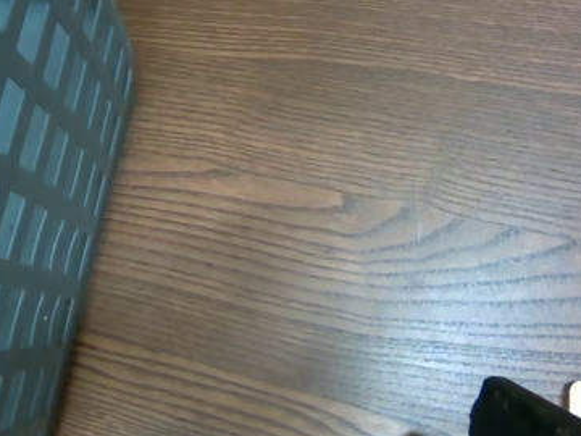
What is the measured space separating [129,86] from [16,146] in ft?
0.473

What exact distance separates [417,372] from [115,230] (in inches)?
8.02

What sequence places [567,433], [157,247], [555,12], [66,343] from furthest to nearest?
[555,12]
[157,247]
[66,343]
[567,433]

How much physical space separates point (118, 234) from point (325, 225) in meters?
0.133

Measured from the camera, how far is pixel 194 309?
0.322 m

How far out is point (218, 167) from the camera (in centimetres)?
34.2

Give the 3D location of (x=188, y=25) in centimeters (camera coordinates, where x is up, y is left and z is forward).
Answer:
(13.7, 7.3, 36.6)

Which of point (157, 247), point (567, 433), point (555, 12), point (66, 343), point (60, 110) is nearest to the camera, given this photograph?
point (567, 433)

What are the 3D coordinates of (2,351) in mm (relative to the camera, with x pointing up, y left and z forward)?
(-59, 126, 215)

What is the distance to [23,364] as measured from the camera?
9.38 inches

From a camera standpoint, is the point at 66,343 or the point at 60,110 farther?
the point at 66,343

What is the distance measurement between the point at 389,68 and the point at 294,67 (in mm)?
62

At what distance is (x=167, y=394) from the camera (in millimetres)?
311

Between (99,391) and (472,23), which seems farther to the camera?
(472,23)

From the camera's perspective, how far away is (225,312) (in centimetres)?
32.1

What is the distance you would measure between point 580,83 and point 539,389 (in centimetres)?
18.6

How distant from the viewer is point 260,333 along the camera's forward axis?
0.318 metres

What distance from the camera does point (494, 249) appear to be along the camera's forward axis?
0.325 metres

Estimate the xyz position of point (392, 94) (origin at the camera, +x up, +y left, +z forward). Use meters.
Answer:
(0.079, -0.064, 0.349)

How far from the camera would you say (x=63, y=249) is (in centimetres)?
26.8

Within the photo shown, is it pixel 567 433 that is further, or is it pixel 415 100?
pixel 415 100

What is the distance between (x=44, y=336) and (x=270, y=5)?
262 mm

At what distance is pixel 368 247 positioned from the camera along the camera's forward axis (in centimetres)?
32.7
